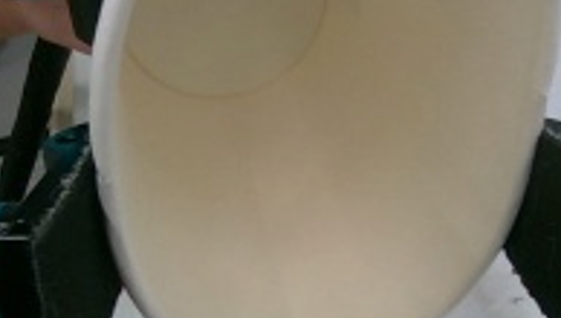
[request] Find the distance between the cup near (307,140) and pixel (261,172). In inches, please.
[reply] 0.6 inches.
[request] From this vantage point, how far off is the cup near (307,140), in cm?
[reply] 15.0 centimeters.
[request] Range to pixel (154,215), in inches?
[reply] 3.9 inches.
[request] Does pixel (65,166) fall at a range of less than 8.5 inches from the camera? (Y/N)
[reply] Y.
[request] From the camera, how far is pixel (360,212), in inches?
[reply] 5.1 inches.
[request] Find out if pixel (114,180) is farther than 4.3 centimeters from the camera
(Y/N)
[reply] Y.
